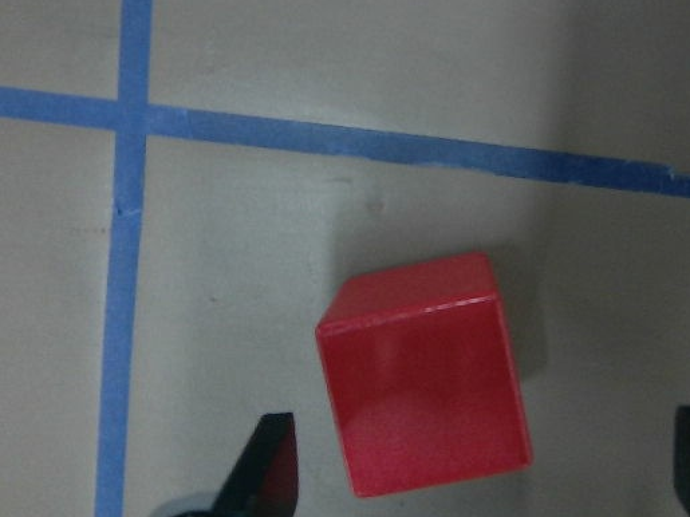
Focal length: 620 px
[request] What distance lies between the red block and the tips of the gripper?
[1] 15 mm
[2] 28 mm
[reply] 2
